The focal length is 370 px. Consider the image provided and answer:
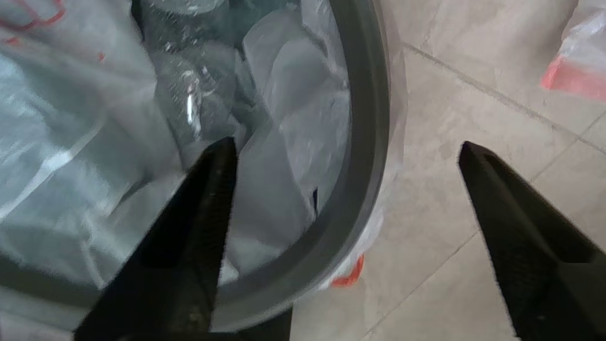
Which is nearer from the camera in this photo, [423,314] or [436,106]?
[436,106]

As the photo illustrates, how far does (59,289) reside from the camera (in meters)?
0.216

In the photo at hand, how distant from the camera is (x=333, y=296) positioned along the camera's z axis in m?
0.635

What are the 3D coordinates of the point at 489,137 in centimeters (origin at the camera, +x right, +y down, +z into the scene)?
(22.5, -4.0, 43.6)

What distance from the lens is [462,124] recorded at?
433mm

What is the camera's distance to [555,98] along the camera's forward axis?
395 millimetres

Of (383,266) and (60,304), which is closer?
(60,304)

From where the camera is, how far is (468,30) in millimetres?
369

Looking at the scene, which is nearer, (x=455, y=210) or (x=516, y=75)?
(x=516, y=75)

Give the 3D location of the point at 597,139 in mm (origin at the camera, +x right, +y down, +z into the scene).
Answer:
(347, -36, 419)

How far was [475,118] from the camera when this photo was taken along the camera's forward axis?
42.6 centimetres

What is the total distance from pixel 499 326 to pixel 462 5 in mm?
531

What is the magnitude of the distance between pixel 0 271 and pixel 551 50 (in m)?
0.478

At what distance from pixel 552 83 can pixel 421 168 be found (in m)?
0.194

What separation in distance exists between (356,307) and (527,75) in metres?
0.448

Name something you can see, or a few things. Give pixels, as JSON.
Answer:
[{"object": "bin", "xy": [368, 131]}]

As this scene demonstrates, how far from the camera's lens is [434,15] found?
14.38 inches

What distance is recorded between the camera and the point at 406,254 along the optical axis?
0.559m
